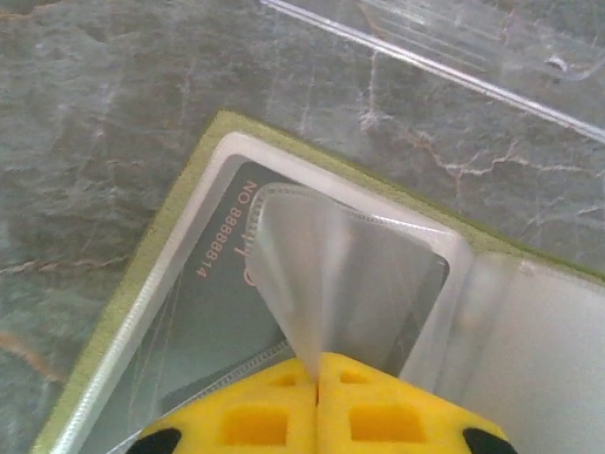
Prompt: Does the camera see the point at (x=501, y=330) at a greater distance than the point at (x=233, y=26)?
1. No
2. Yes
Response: 1

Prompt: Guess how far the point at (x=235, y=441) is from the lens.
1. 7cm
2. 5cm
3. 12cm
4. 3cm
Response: 1

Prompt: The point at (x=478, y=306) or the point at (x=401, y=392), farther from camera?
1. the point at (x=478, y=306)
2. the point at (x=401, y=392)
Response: 1

